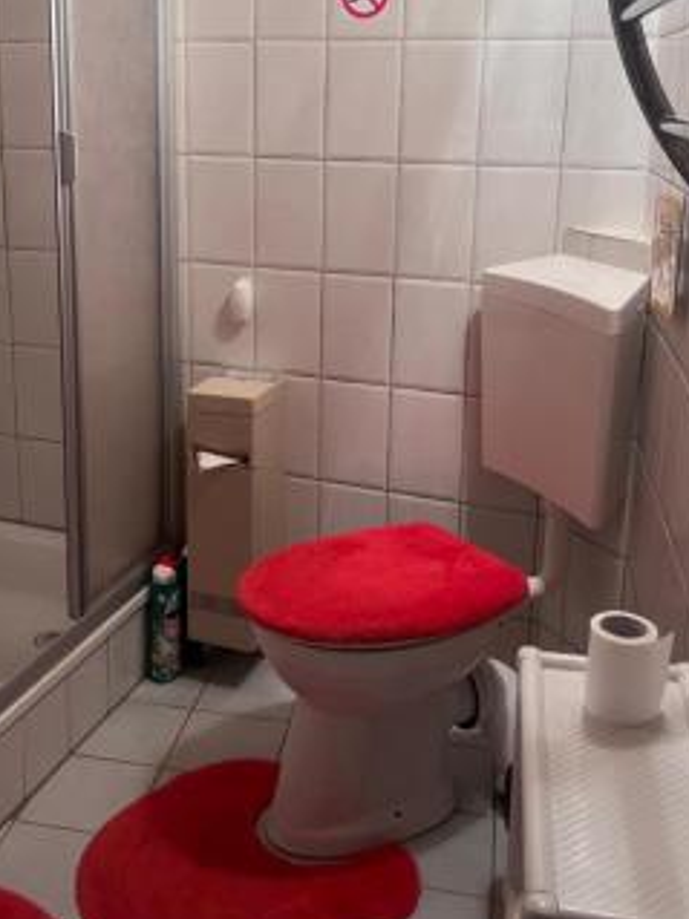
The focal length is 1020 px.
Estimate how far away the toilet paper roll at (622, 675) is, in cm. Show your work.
Endpoints: (625, 610), (625, 727)
Actual size ≈ 11.2 cm
Size in pixels = 727 − 610 = 117 px
Distance = focal length × actual size / size in pixels = 1020 × 11.2 / 117 = 97.6 cm
